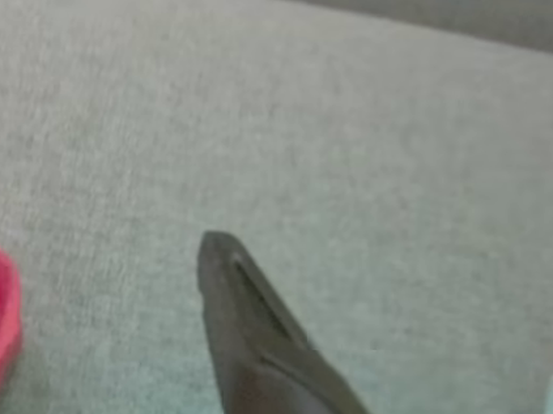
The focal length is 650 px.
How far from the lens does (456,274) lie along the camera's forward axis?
0.187 meters

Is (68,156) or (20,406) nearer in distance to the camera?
(20,406)

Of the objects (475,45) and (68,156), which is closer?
(68,156)

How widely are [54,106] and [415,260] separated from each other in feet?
0.348

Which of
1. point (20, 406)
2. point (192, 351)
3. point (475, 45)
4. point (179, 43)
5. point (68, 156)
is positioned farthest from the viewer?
point (475, 45)

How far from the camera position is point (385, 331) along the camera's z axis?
168 millimetres

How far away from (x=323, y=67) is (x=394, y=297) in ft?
0.291

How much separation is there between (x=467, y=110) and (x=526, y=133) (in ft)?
0.062

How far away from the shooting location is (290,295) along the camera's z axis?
165 mm

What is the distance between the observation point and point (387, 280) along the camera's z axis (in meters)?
0.179

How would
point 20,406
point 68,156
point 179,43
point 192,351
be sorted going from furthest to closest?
point 179,43, point 68,156, point 192,351, point 20,406

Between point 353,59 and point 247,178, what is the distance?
0.075 meters

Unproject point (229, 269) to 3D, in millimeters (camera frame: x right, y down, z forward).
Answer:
(-7, 10, 101)

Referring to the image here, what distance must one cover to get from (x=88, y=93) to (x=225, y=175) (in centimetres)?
4.9

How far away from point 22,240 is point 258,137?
0.257 feet

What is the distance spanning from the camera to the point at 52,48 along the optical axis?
197 millimetres

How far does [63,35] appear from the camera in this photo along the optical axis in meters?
0.203

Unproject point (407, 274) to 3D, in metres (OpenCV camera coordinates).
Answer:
(0.031, 0.017, 0.182)

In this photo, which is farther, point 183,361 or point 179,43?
point 179,43

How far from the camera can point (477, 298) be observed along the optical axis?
0.605ft

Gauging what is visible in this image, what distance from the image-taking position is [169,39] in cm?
21.7

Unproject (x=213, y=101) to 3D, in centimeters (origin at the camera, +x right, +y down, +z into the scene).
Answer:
(-1.9, -3.2, 20.3)

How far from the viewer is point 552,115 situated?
25.1 cm
